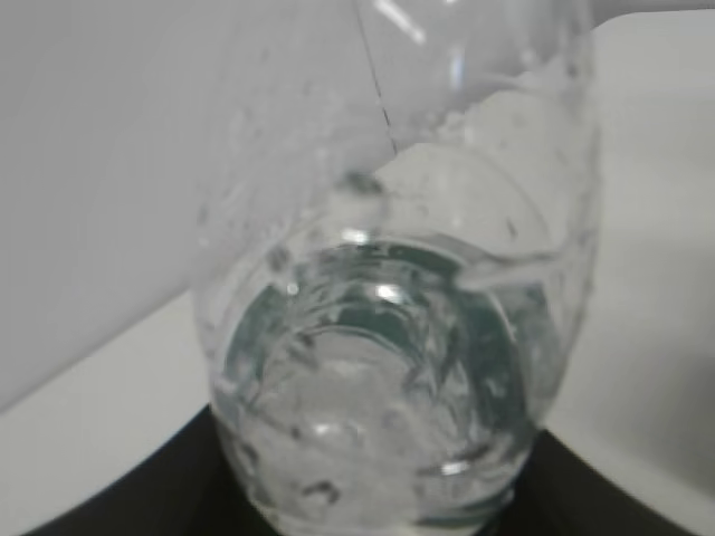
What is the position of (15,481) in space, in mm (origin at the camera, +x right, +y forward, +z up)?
(-190, 306, -129)

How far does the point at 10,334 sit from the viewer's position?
354 mm

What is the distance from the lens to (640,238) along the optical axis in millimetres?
319

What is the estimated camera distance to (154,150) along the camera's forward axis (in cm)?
38.2

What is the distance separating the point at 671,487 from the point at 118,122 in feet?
1.17

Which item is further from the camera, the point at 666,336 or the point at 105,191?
the point at 105,191

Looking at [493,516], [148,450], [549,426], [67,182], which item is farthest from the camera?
[67,182]

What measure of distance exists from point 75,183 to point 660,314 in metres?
0.35

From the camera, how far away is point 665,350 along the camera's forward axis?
0.25m

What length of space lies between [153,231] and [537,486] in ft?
1.20

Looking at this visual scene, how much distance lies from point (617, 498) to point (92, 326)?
0.38 m

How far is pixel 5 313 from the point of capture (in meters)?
0.35

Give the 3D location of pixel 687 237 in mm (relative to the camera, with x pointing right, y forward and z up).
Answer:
(183, 308, 7)

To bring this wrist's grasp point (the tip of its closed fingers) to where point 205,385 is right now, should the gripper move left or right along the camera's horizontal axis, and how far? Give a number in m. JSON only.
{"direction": "left", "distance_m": 0.092}

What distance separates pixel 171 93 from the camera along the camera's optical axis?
37.9 centimetres

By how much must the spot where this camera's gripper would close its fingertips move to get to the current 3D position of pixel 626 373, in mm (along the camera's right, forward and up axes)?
(115, 122, -23)

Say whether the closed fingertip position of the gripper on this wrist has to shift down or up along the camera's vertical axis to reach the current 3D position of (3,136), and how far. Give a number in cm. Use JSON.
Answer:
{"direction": "up", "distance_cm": 9.8}

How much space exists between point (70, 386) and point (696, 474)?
1.166 feet

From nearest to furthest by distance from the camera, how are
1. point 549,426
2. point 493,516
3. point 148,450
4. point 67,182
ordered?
1. point 493,516
2. point 549,426
3. point 148,450
4. point 67,182

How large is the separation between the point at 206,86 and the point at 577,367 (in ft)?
1.00

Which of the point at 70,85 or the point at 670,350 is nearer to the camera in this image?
the point at 670,350

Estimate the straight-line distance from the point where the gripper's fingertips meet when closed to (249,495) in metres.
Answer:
0.03

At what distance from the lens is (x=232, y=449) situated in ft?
0.29

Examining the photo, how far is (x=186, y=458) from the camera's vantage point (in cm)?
8.2

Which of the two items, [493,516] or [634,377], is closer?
[493,516]

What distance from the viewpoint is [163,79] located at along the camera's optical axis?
373 millimetres

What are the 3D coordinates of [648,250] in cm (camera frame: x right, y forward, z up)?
(16.2, 30.8, -0.1)
